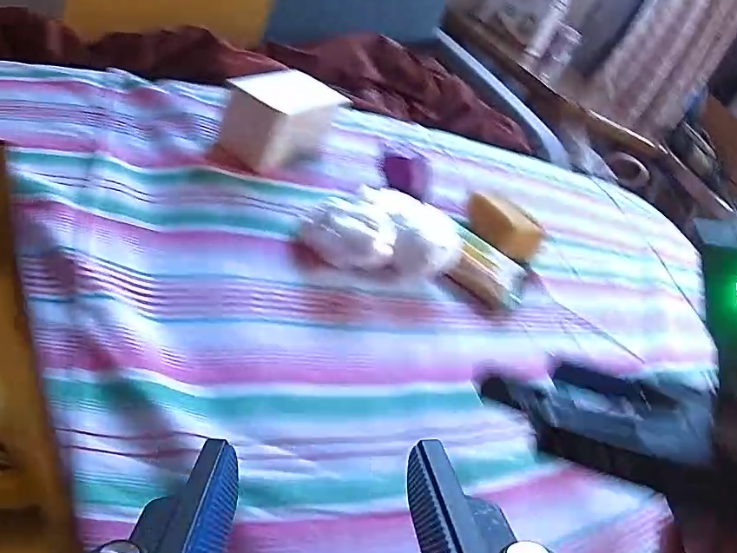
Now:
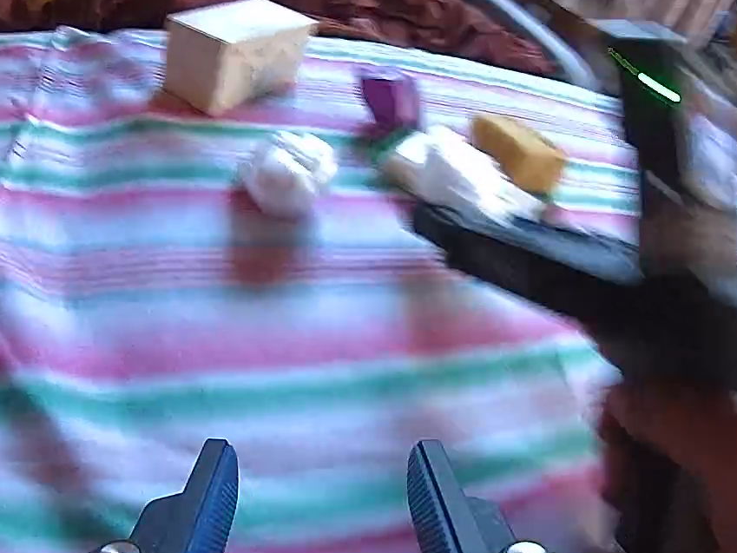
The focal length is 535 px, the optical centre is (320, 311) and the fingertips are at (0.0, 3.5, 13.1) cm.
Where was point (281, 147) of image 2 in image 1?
[349, 214]
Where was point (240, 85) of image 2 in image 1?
[284, 149]
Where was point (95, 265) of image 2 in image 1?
[179, 290]
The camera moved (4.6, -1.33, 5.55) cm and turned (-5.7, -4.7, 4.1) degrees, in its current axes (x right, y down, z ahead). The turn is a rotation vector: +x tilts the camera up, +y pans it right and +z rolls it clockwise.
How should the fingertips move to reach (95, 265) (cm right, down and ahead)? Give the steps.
Match in image 1: (179, 290)
Lens distortion: too large to triangulate
Depth by eye ≈ 21.8 cm
Right of the camera ≈ -9.8 cm
Down from the camera ≈ -2.0 cm
From the fingertips = (right, down, depth) − fingertips = (-9.8, -2.0, 21.8) − (0.0, 3.5, 13.1) = (-9.8, -5.5, 8.7) cm
Between the fingers? no
